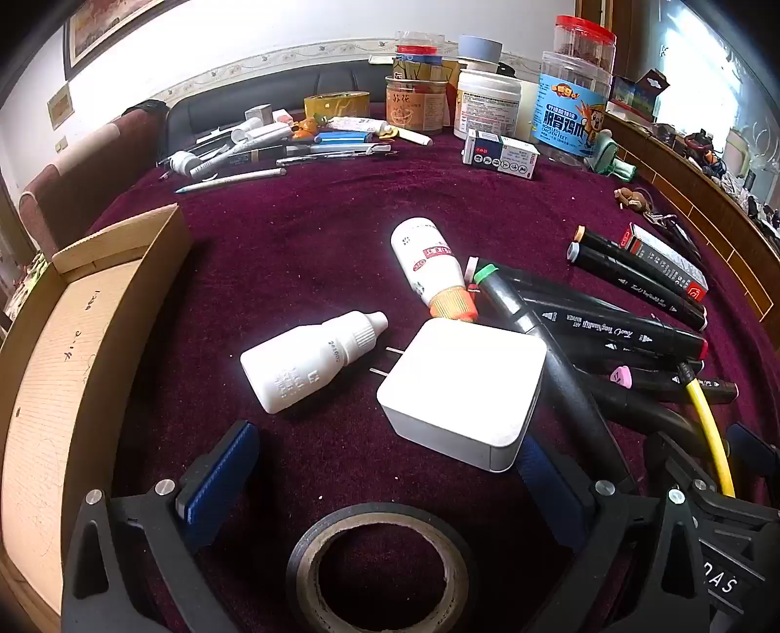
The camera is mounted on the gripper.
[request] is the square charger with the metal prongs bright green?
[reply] No, the charger with the prongs is white.
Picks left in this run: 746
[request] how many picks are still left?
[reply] 746 picks
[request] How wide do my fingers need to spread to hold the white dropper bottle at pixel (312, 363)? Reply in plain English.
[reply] Side to side, the width of the white dropper bottle at pixel (312, 363) is about 0.023 metres.
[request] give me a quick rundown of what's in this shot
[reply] A gripper's view of a cluttered table with a dark purple-red cloth, holding small bottles, a plug-in adapter, markers, a tape roll, an open cardboard box, and jars and pens at the back.
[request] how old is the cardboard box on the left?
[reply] Can't tell from a photo.
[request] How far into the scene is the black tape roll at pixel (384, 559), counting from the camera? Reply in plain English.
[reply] Relative to the camera, the black tape roll at pixel (384, 559) sits at a depth of 0.083 metres.
